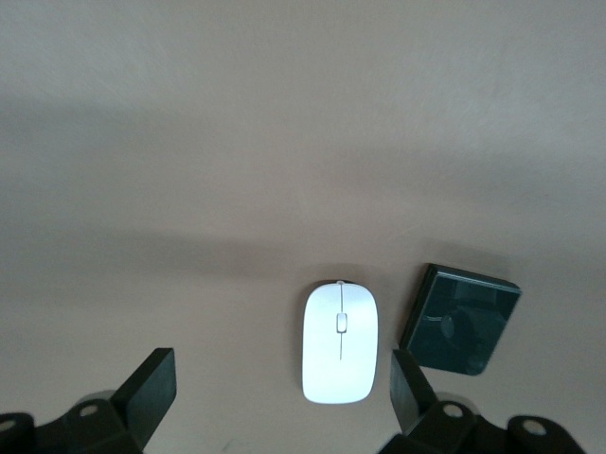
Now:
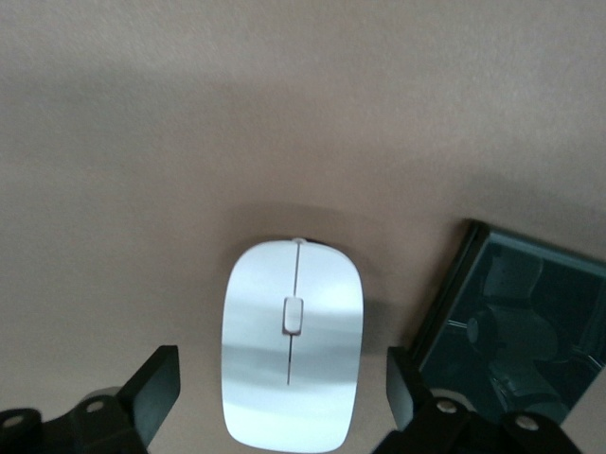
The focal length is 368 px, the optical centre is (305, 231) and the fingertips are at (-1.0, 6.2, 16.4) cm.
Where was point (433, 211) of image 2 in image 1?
[408, 261]
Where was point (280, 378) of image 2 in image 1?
[336, 356]
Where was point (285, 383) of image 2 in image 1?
[338, 359]
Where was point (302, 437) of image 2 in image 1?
[348, 390]
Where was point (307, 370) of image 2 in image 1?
[349, 351]
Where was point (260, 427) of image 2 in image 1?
[326, 385]
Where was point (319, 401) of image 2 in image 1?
[357, 368]
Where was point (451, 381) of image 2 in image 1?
[426, 350]
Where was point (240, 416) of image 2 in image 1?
[313, 380]
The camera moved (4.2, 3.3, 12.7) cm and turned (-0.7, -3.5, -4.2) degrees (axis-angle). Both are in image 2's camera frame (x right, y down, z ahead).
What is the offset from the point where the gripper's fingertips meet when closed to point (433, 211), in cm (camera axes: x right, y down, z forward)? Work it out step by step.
In image 1: (408, 261)
Lens distortion: small
With the camera's turn undone = (408, 261) rotated by (0.7, 3.5, 4.2) degrees = (430, 265)
Parallax in y = 265 − 211 = 54 px
Pixels from centre = 265 − 231 = 34 px
Depth = (focal length × move down − pixels from centre × move ahead) ÷ parallax = (368 × 3.3 − 34 × 12.7) ÷ 54 = (1214.4 − 431.8) ÷ 54 = 782.6 ÷ 54 = 14.5 cm
Right of the camera = (x − centre x) × depth ÷ focal length = (433 − 305) × 14.5 ÷ 368 = 5.0 cm
Down from the camera = (y − centre y) × depth ÷ focal length = (211 − 231) × 14.5 ÷ 368 = -0.8 cm
From the fingertips = (right, down, depth) − fingertips = (5.0, -0.8, 14.5) − (-1.0, 6.2, 16.4) = (6.0, -7.0, -1.9) cm
Between the fingers? no
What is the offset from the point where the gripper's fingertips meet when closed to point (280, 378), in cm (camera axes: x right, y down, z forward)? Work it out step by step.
In image 1: (336, 356)
Lens distortion: small
With the camera's turn undone = (336, 356) rotated by (0.7, 3.5, 4.2) degrees = (349, 355)
Parallax in x = 349 − 280 = 69 px
Pixels from centre = 349 − 305 = 44 px
Depth = (focal length × move right − pixels from centre × move ahead) ÷ parallax = (368 × 4.2 − 44 × 12.7) ÷ 69 = (1545.6 − 558.8) ÷ 69 = 986.8 ÷ 69 = 14.3 cm
Right of the camera = (x − centre x) × depth ÷ focal length = (280 − 305) × 14.3 ÷ 368 = -1.0 cm
Down from the camera = (y − centre y) × depth ÷ focal length = (378 − 231) × 14.3 ÷ 368 = 5.7 cm
From the fingertips = (right, down, depth) − fingertips = (-1.0, 5.7, 14.3) − (-1.0, 6.2, 16.4) = (0.0, -0.5, -2.1) cm
Between the fingers? yes
